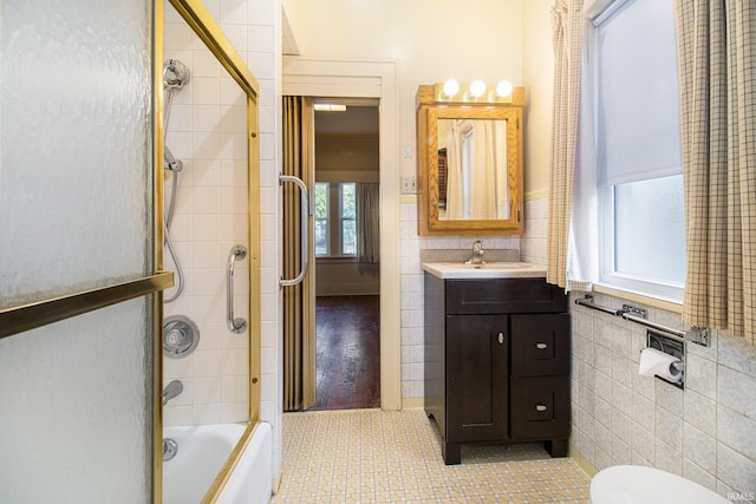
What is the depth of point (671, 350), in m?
1.11
